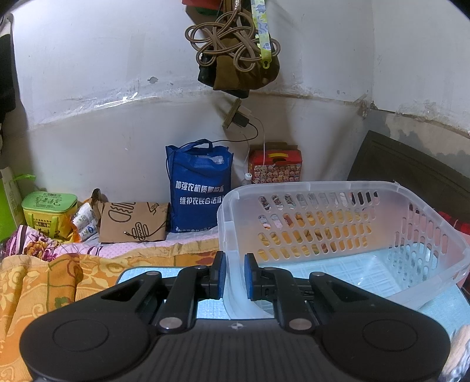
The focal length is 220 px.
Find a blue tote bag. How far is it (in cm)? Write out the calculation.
Pixel: (199, 173)
Endpoints: (170, 186), (230, 183)
Apparent size = sqrt((230 - 170)**2 + (186 - 183)**2) = 60 px
Physical size ~ 23.6 cm
Depth = focal length * physical size / apparent size = 220 * 23.6 / 60 = 86.5 cm
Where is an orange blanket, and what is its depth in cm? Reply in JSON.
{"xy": [59, 279], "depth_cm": 47.9}
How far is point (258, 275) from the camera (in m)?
0.103
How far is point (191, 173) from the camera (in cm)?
78.6
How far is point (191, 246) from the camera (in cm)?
72.8
